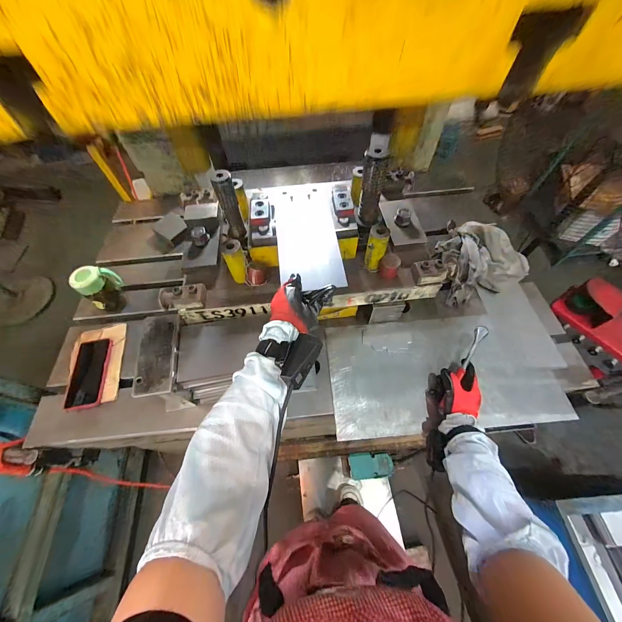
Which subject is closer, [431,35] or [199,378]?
[431,35]

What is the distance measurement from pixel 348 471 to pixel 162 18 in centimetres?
143.6

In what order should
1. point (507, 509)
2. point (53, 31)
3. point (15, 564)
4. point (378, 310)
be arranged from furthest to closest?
point (15, 564) → point (378, 310) → point (507, 509) → point (53, 31)

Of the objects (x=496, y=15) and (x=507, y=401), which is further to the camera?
(x=507, y=401)

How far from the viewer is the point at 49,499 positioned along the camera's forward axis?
89.3 centimetres

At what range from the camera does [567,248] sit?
2.134 metres

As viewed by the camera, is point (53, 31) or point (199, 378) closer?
point (53, 31)

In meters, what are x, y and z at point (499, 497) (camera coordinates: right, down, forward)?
(0.240, 0.238, 0.346)

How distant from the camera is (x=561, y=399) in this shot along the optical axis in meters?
0.585

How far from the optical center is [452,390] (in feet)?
1.736

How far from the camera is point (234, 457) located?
11.24 inches

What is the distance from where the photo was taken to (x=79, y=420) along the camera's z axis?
1.959ft

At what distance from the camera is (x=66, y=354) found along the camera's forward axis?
26.92 inches

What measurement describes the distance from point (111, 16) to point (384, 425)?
63.6cm

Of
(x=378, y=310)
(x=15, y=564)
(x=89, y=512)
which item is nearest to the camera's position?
(x=378, y=310)

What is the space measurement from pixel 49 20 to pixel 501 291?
2.848 ft

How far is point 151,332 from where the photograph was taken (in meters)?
0.548

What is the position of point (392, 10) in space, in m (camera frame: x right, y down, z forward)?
(0.042, -0.153, 0.139)

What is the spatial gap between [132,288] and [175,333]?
324 millimetres

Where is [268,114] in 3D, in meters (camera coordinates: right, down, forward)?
(-0.027, -0.125, 0.173)

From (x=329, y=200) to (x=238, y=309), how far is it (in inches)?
12.45

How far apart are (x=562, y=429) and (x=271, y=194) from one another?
2064 millimetres

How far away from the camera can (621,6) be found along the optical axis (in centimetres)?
14.5
